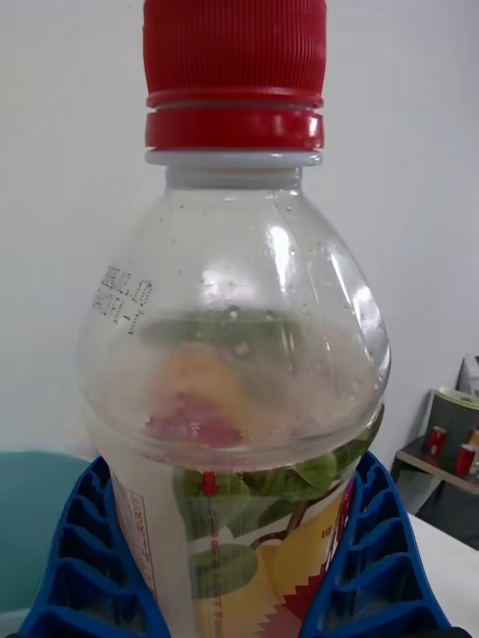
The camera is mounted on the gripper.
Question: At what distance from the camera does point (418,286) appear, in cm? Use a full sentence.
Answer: In camera coordinates, point (418,286) has a depth of 98.3cm.

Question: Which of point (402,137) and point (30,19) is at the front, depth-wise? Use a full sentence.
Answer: Looking at point (402,137) and point (30,19), the camera sits closer to point (30,19).

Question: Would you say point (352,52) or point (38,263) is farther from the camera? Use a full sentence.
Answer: In this photo, of point (352,52) and point (38,263), the more distant one is point (352,52).

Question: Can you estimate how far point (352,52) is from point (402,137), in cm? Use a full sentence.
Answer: The estimated distance from point (352,52) to point (402,137) is 21.9cm.

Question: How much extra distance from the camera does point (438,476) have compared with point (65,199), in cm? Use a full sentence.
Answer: The depth gap between point (65,199) and the farther point (438,476) is 113.0cm.

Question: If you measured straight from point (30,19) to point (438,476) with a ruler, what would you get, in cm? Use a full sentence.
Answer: The 3D distance between point (30,19) and point (438,476) comes to 167.4cm.

